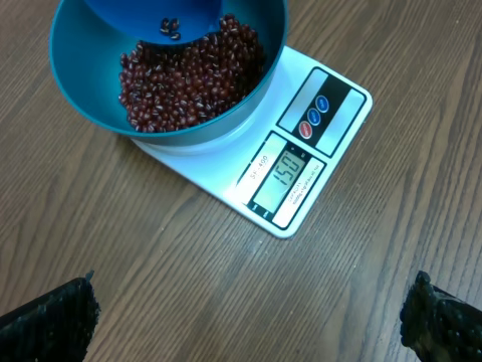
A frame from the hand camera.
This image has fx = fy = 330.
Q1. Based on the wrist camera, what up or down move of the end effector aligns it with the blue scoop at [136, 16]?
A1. 77 mm up

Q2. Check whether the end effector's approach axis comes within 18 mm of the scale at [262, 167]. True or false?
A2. false

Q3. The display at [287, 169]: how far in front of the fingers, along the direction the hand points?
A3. about 182 mm

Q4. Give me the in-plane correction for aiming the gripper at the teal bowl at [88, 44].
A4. 132 mm to the left, then 57 mm up

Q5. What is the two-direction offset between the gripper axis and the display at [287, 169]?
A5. 27 mm to the right, then 39 mm down

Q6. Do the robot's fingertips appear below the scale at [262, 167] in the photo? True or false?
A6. true

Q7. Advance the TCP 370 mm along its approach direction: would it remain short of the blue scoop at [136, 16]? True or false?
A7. false

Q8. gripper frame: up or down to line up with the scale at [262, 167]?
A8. down

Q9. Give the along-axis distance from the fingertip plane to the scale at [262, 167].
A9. about 183 mm

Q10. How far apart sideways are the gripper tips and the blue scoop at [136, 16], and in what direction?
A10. 91 mm to the left

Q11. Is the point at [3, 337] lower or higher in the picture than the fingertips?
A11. lower

